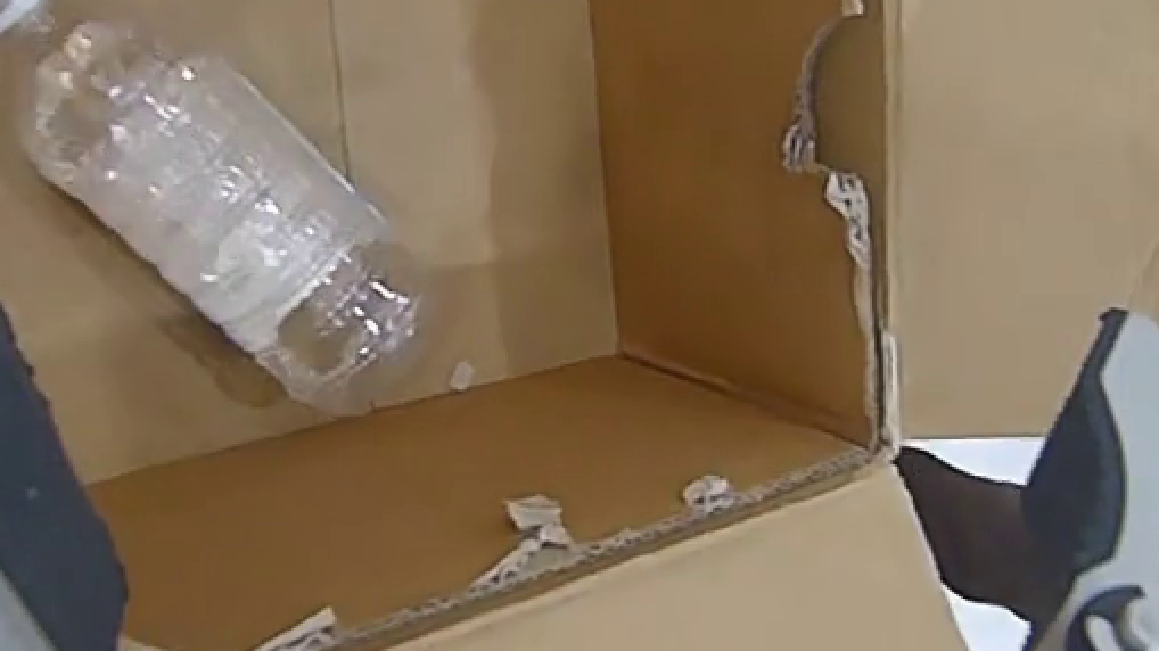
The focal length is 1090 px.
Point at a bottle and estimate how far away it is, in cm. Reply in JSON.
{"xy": [192, 199], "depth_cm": 36.4}
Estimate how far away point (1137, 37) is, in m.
0.319
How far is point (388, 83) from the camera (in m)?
0.414
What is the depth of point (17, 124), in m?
0.353
